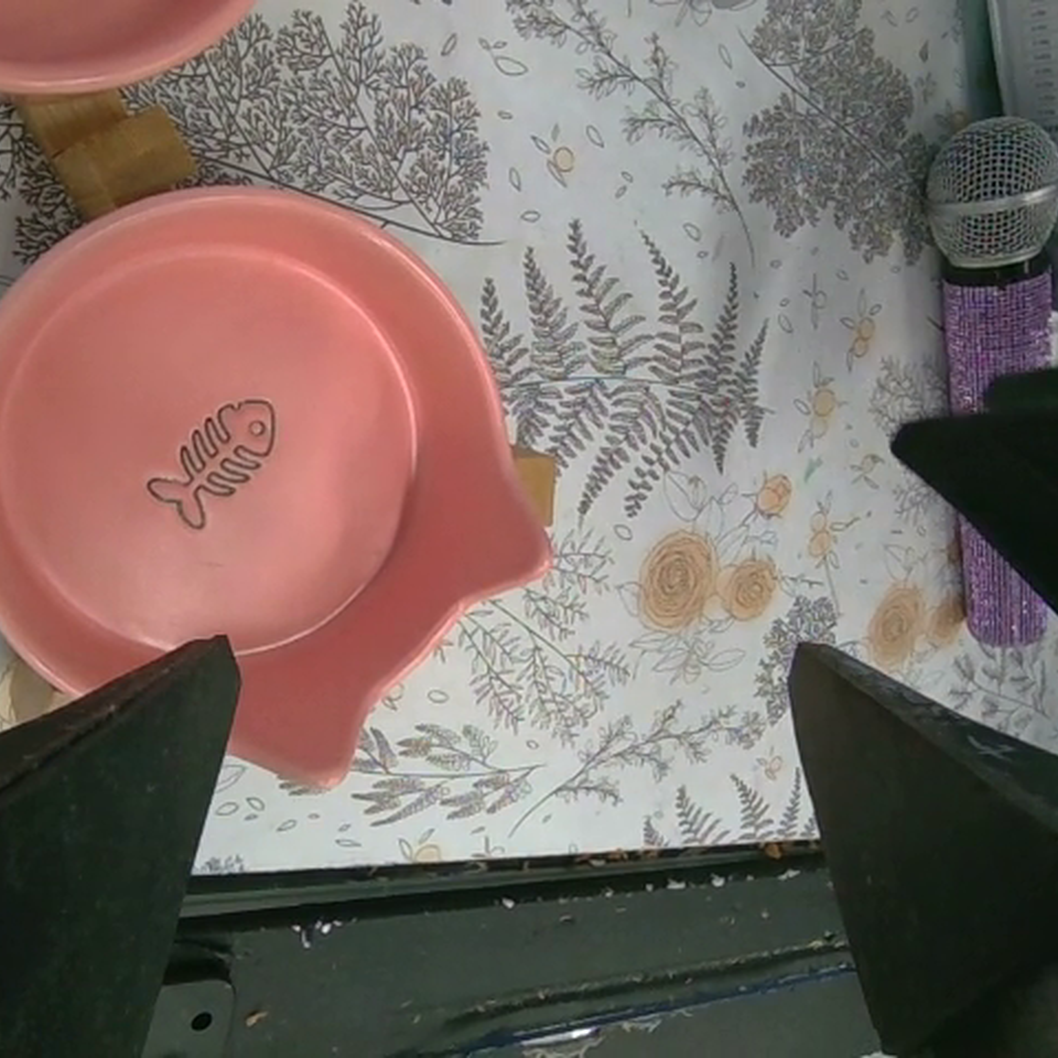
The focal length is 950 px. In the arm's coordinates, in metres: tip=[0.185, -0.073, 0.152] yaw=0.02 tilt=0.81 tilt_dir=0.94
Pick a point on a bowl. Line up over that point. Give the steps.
Bowl: pixel (228, 452)
Where the gripper would land: (269, 511)
Error right in the image ≈ -0.009 m
Error up in the image ≈ 0.016 m
Image right, in the arm's axes = (cos(yaw), sin(yaw)) = (cos(0.02), sin(0.02)) = (1.000, 0.020)
Image up, in the arm's axes = (-sin(yaw), cos(yaw)) = (-0.020, 1.000)
Move = error right × image right + error up × image up = -0.009 × (1.000, 0.020) + 0.016 × (-0.020, 1.000) = (-0.009, 0.016) m
Goal = tip + move = (0.185, -0.073) + (-0.009, 0.016) = (0.176, -0.057) m
Distance to move = √((-0.009)² + 0.016²) = 0.018 m
Lined up already (within 0.02 m)? 0.018 < 0.02, so yes
